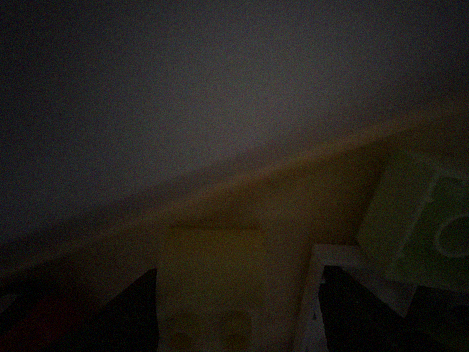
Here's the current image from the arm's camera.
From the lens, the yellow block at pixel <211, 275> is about 0.073 m away.
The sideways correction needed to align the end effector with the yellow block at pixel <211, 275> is 0.008 m left.
